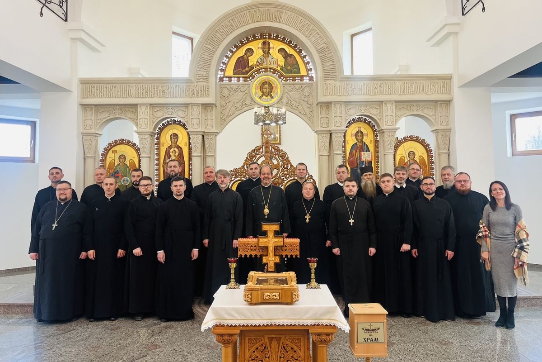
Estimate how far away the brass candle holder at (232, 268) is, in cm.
316.2
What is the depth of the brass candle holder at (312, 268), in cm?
315.8
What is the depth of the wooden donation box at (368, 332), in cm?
264.6
